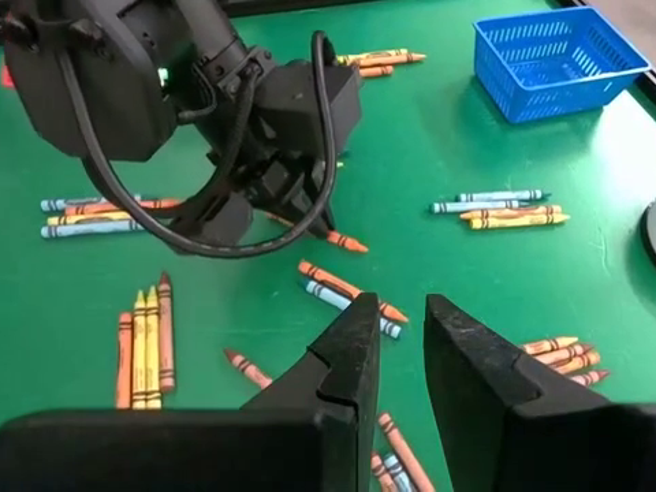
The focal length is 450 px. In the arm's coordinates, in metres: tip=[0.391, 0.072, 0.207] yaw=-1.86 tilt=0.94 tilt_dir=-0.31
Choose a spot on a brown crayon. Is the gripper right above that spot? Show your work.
Brown crayon: pixel (402, 446)
Spot straight below the gripper: (376, 451)
Gap right in the image: about 0.016 m
Gap up in the image: about 0.003 m
Image right, in the arm's axes = (cos(yaw), sin(yaw)) = (cos(-1.86), sin(-1.86)) = (-0.285, -0.958)
Image up, in the arm's axes = (-sin(yaw), cos(yaw)) = (0.958, -0.285)
Move = gap right * image right + gap up * image up = 0.016 * (-0.285, -0.958) + 0.003 * (0.958, -0.285) = (-0.002, -0.016) m
Goal = tip + move = (0.391, 0.072) + (-0.002, -0.016) = (0.389, 0.056) m
Length of the move = sqrt((-0.002)^2 + (-0.016)^2) = 0.016 m
Lined up (within 0.02 m)? 0.016 < 0.02, so yes
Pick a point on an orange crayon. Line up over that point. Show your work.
Orange crayon: pixel (308, 268)
Spot straight below the gripper: (376, 451)
Gap right in the image: about -0.052 m
Gap up in the image: about 0.130 m
Image right, in the arm's axes = (cos(yaw), sin(yaw)) = (cos(-1.86), sin(-1.86)) = (-0.285, -0.958)
Image up, in the arm's axes = (-sin(yaw), cos(yaw)) = (0.958, -0.285)
Move = gap right * image right + gap up * image up = -0.052 * (-0.285, -0.958) + 0.130 * (0.958, -0.285) = (0.139, 0.013) m
Goal = tip + move = (0.391, 0.072) + (0.139, 0.013) = (0.530, 0.085) m
Length of the move = sqrt(0.139^2 + 0.013^2) = 0.140 m
Lined up before the move (within 0.02 m)? 0.140 >= 0.02, so no
